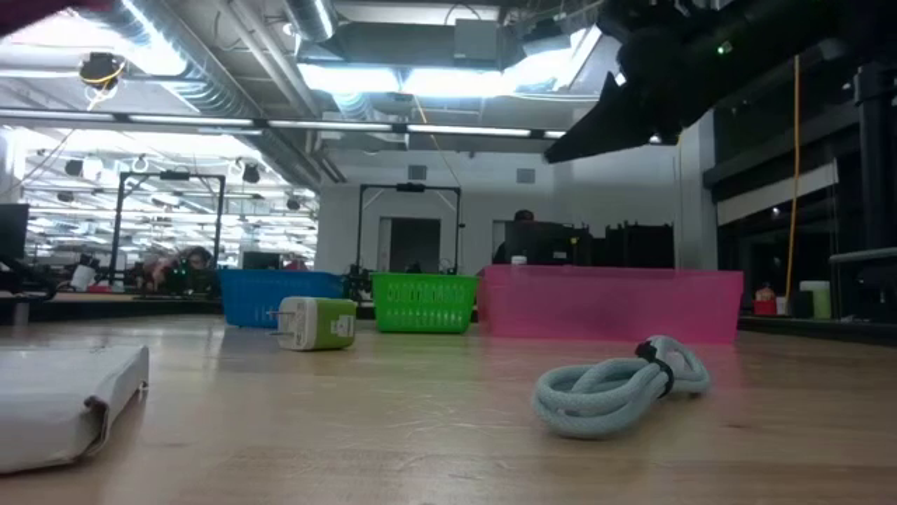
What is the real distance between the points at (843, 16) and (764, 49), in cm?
4.8
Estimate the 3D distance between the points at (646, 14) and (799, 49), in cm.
10.9
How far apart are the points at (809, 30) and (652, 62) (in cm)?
12.8
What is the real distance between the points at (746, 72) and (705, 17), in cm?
4.7
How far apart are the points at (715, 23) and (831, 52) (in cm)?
8.9
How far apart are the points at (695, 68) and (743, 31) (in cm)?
3.4
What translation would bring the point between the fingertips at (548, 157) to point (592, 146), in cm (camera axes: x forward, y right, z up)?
-2.4, 2.9, 0.4
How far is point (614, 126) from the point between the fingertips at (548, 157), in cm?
5.6
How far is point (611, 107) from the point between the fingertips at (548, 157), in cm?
6.2
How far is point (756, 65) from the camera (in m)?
0.314
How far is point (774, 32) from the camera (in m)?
0.302
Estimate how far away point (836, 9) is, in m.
0.293
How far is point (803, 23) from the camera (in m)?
0.297
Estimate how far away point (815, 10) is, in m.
0.294
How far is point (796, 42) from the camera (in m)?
0.306
